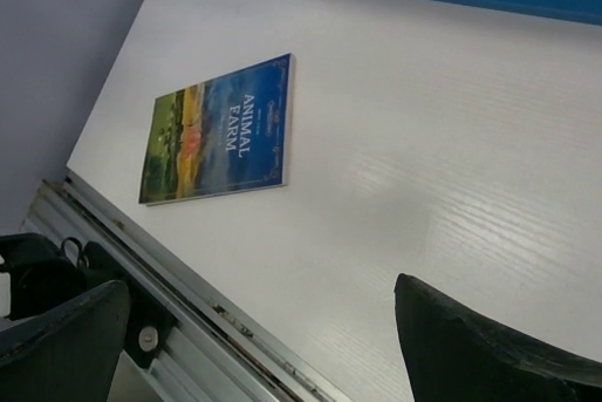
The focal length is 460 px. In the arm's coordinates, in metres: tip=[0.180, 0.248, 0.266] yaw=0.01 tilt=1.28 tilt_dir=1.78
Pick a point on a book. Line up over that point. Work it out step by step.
Book: at (218, 133)
Going straight down, the gripper lands at: (457, 346)
Gap right in the image ≈ -0.214 m
Gap up in the image ≈ 0.238 m
Image right, in the arm's axes = (cos(yaw), sin(yaw)) = (cos(0.01), sin(0.01)) = (1.000, 0.010)
Image up, in the arm's axes = (-sin(yaw), cos(yaw)) = (-0.010, 1.000)
Move = gap right · image right + gap up · image up = -0.214 · (1.000, 0.010) + 0.238 · (-0.010, 1.000) = (-0.216, 0.236) m
Goal = tip + move = (0.180, 0.248) + (-0.216, 0.236) = (-0.036, 0.484) m
Length of the move = √((-0.216)² + 0.236²) = 0.320 m
Lined up to begin with (within 0.02 m)? 0.320 ≥ 0.02, so no
